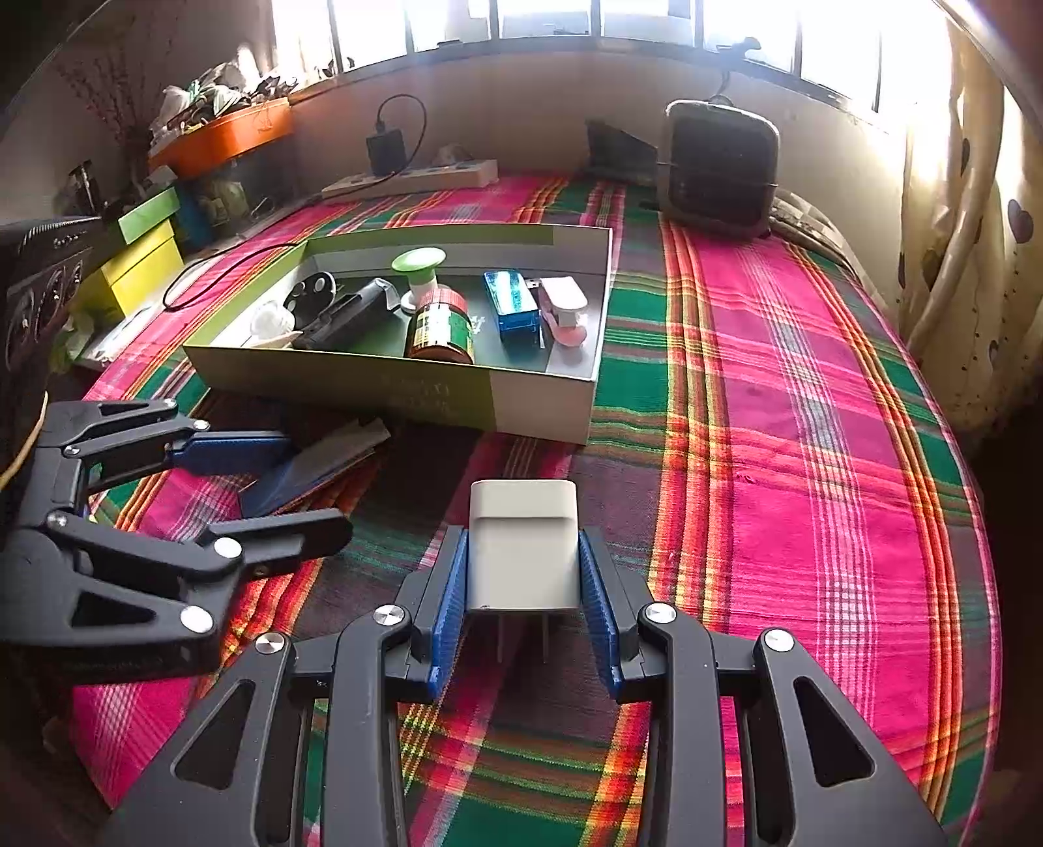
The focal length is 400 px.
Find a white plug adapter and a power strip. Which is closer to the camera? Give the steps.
White plug adapter: pixel (523, 522), depth ≈ 11.4 cm
Power strip: pixel (411, 180), depth ≈ 43.8 cm
Comparison: 11.4 < 43.8
Closer: white plug adapter
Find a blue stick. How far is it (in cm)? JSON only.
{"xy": [512, 303], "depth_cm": 20.2}
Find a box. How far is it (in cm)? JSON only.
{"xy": [405, 391], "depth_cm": 16.0}
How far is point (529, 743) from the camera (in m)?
0.09
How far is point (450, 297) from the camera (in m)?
0.19
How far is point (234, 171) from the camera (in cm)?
41.0
